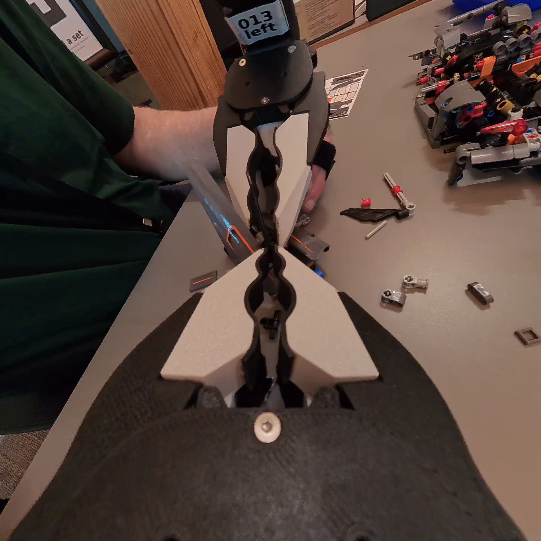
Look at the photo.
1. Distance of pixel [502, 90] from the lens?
I'd estimate 21.5cm.
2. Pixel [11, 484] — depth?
100.7cm from the camera.
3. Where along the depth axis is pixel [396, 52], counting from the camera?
Roughly 40.3cm.
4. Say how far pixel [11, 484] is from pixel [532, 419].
Roughly 178.9cm.
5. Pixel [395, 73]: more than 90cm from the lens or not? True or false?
false
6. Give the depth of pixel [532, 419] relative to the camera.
That's 11.1cm.
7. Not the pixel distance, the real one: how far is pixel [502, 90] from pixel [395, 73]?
roughly 20.3cm
